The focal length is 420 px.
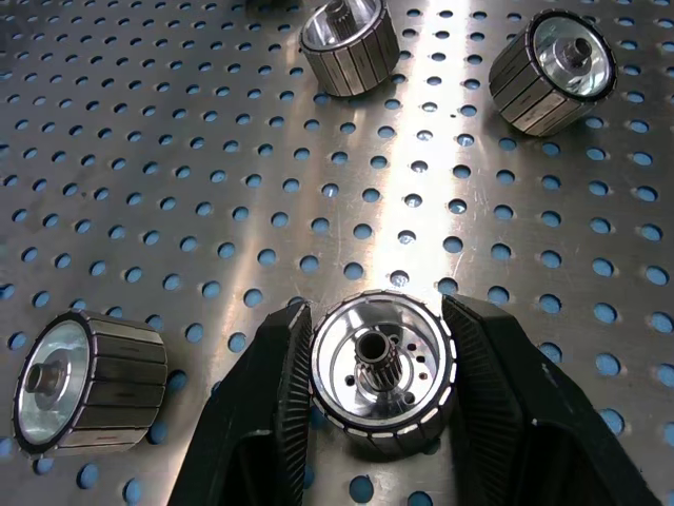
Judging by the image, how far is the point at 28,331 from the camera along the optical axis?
14.1cm

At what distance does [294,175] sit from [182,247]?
0.05 m

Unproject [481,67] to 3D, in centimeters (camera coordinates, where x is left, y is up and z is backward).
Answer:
(-5.9, 7.7, -16.8)

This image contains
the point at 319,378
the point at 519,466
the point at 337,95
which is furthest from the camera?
the point at 337,95

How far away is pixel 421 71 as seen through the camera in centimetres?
17.1

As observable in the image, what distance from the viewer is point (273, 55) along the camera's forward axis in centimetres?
19.0

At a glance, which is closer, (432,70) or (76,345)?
(76,345)

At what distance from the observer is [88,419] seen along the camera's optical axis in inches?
3.98

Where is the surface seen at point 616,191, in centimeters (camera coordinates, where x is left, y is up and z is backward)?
(-9.2, 2.1, -13.5)

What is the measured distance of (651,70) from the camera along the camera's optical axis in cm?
15.8

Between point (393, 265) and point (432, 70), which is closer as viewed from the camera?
point (393, 265)

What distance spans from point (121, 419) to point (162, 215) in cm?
7.6

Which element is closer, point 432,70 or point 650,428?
point 650,428

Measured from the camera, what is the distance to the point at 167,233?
0.15 m

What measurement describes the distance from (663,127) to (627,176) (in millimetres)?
28

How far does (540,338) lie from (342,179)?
83 mm

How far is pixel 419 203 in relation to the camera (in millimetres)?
141

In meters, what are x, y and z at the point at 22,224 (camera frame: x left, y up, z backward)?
(0.126, 0.013, -0.165)

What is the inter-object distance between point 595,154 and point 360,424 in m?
0.12

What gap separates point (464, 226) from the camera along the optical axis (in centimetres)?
13.5

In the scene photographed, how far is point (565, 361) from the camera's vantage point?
111mm

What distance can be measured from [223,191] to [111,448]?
3.57 inches

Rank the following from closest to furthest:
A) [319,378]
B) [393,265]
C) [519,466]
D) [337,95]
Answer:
[519,466] → [319,378] → [393,265] → [337,95]
